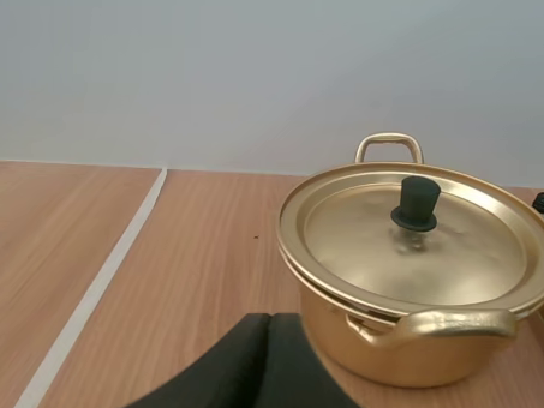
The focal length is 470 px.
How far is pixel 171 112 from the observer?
48.2 centimetres

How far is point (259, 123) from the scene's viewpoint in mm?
478

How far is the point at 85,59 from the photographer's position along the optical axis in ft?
1.514

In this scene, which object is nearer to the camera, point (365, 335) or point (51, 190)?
point (365, 335)

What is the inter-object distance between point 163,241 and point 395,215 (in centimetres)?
20.4

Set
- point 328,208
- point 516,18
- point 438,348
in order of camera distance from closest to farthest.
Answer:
point 438,348 → point 328,208 → point 516,18

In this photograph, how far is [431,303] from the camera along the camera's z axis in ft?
0.737

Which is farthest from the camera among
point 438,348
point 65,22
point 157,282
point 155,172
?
point 155,172

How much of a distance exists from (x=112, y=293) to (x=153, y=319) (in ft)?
0.143

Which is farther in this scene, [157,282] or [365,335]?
[157,282]

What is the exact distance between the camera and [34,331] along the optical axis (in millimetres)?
313

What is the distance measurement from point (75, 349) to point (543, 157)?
0.461 metres

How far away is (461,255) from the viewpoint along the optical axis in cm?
25.3

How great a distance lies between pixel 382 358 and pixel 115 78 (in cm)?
36.8

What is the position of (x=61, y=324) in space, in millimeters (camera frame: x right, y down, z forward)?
(-136, 79, 317)

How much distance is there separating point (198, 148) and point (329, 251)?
0.898ft

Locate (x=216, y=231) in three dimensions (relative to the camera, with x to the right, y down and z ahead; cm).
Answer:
(-4.7, 2.3, 41.1)

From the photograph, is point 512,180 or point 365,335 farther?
point 512,180

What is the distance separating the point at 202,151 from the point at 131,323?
228 mm

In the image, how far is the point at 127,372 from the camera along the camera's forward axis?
0.925ft

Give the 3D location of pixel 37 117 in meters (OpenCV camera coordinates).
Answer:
(-0.235, -0.088, 0.499)

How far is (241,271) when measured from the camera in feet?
1.188

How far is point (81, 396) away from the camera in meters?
0.268
